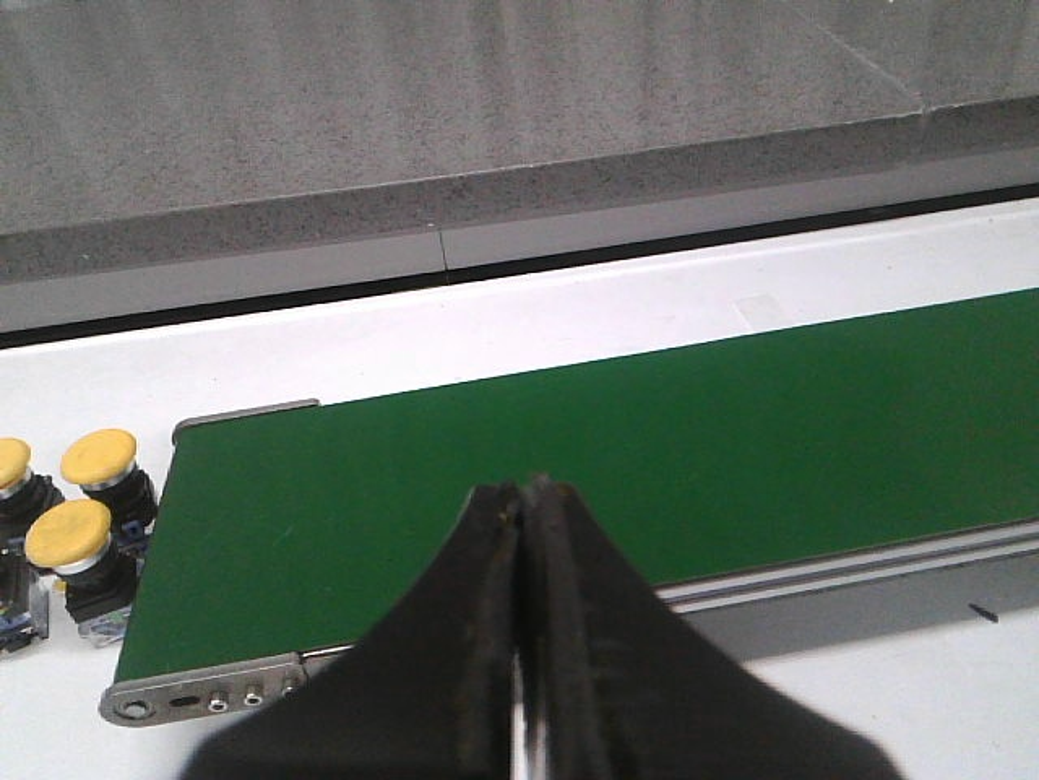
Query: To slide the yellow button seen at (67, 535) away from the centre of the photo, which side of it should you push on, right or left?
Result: right
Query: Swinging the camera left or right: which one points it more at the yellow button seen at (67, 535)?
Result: left
